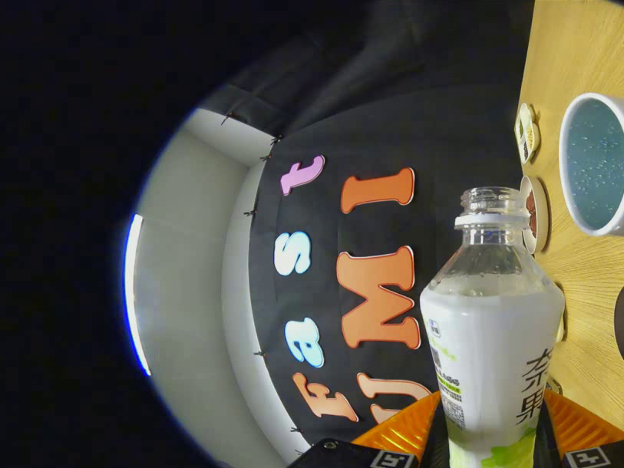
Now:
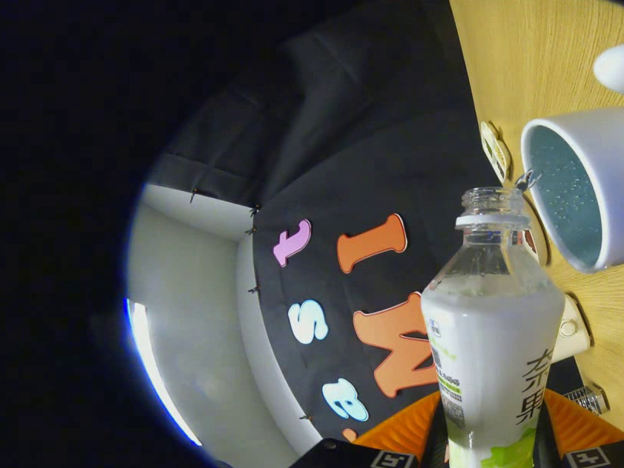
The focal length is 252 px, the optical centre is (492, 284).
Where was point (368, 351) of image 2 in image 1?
[342, 295]
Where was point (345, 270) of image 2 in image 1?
[344, 210]
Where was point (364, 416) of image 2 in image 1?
[319, 362]
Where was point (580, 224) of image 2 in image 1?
[597, 199]
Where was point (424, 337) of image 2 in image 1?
[402, 295]
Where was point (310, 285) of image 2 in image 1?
[305, 218]
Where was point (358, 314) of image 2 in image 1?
[343, 255]
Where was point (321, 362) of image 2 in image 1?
[292, 296]
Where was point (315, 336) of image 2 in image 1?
[294, 269]
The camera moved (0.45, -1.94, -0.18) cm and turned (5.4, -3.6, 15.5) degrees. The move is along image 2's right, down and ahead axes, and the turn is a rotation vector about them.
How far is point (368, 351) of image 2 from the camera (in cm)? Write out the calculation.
Same point in image 1: (342, 295)
Lens distortion: too large to triangulate
Depth ≈ 77.0 cm
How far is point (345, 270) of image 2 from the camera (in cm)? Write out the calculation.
Same point in image 1: (344, 210)
Lens distortion: too large to triangulate
Depth ≈ 80.6 cm
